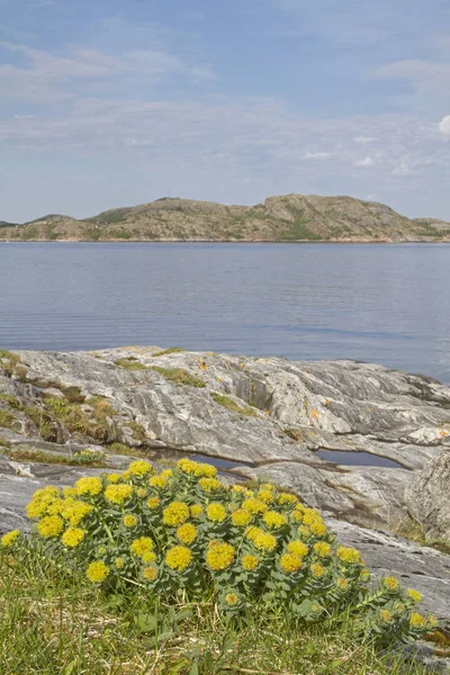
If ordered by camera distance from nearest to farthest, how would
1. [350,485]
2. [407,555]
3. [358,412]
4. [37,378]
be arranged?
[407,555] → [350,485] → [37,378] → [358,412]

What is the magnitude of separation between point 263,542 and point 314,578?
0.49 metres

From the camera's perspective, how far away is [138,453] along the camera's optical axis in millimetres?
17812

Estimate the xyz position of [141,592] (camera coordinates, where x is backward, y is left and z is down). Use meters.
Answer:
(-5.03, 0.71, 2.16)

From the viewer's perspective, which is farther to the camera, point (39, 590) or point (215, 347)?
point (215, 347)

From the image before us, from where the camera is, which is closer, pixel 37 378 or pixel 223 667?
pixel 223 667

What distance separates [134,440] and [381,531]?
10561 mm

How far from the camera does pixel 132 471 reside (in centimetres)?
544

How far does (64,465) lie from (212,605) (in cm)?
791

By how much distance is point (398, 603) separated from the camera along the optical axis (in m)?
4.75

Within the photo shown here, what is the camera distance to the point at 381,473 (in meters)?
19.9

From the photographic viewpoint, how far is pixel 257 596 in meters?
5.00

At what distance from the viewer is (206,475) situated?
5.60 m

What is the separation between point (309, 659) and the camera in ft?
15.2

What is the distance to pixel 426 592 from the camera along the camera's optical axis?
25.0 feet

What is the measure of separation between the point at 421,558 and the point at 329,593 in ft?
19.5

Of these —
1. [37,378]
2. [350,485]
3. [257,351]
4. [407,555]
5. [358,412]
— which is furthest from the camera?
[257,351]

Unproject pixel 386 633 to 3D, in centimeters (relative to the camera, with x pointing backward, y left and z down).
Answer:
(-468, -127, 234)

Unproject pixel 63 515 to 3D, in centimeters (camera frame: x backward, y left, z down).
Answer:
(-495, 135, 149)

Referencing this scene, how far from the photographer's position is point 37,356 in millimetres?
23312

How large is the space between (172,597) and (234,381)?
21.1m

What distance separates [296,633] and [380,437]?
21949 millimetres

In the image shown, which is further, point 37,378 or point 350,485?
point 37,378
